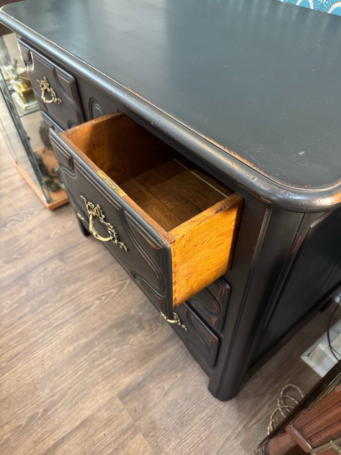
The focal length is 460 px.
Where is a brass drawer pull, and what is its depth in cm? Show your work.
Pixel: (100, 218)
Edges: (80, 196), (125, 251)
Size in the image = √((125 − 80)² + (251 − 196)²) = 71 px
Physical size ≈ 14.0 cm
Depth = focal length × physical size / size in the image = 460 × 14.0 / 71 = 90.7 cm
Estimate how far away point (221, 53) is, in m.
0.925
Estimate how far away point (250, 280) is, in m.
0.844
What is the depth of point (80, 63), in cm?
92.2
